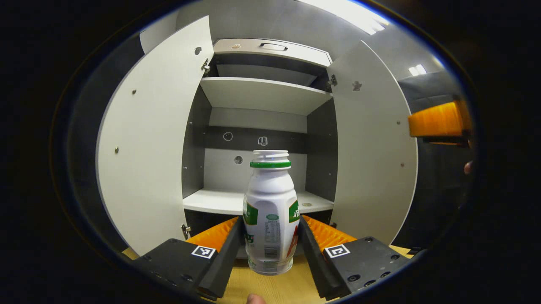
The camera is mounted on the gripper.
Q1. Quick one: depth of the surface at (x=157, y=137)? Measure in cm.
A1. 19.3

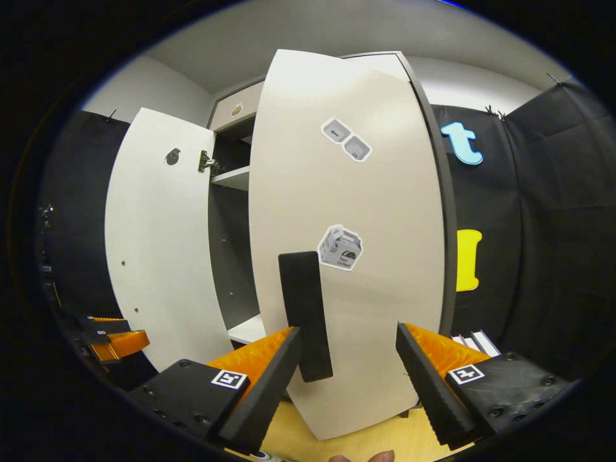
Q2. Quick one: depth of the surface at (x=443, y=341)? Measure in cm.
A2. 8.8

